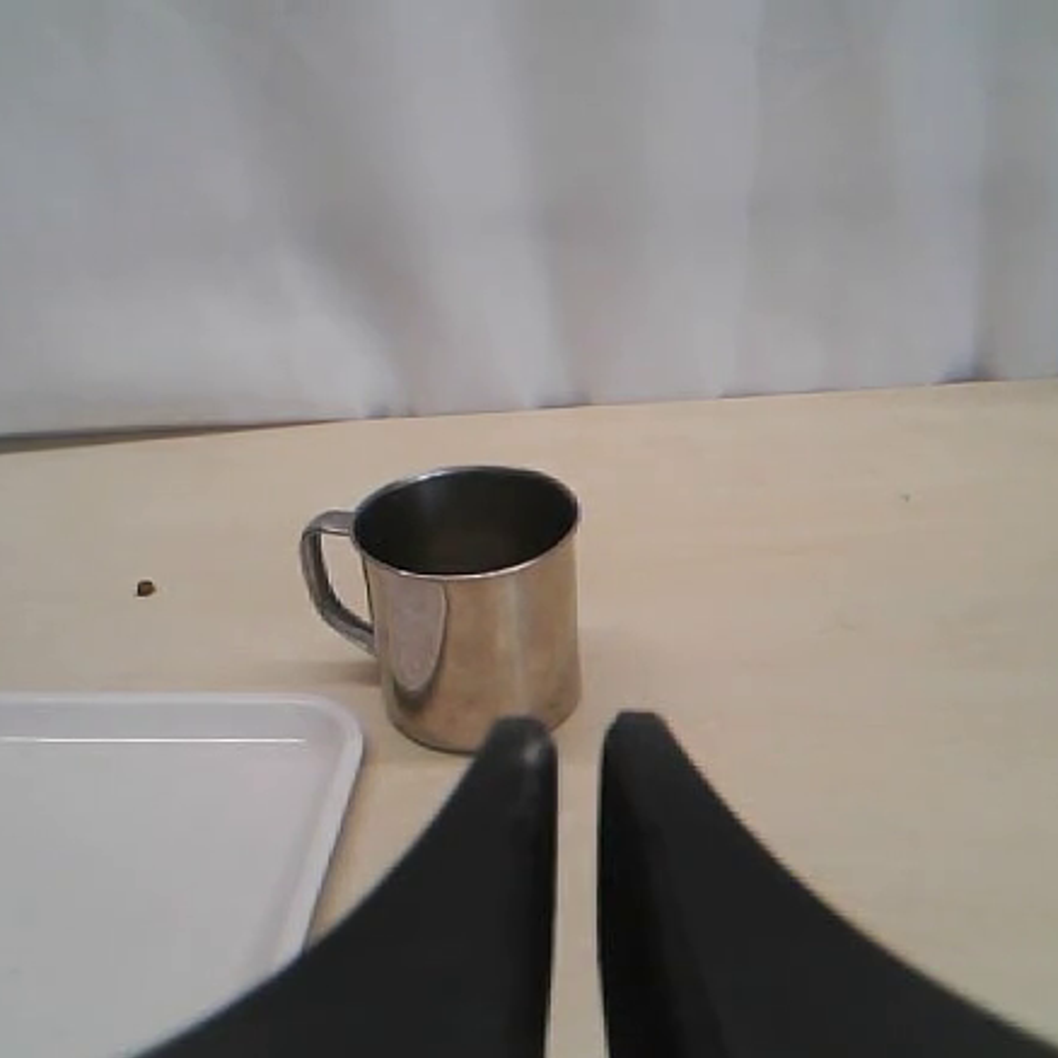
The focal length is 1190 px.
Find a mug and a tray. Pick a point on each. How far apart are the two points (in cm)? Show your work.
Mug: at (467, 549), depth ≈ 46.7 cm
Tray: at (20, 882), depth ≈ 38.9 cm
Difference across the image ≈ 17.6 cm
Depth difference = 46.7 - 38.9 = 7.8 cm
Straight-line distance = √(difference across the image² + depth difference²) = √(17.6² + 7.8²) = 19.3 cm
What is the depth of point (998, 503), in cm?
58.1
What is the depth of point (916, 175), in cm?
63.9
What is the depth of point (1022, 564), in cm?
53.1
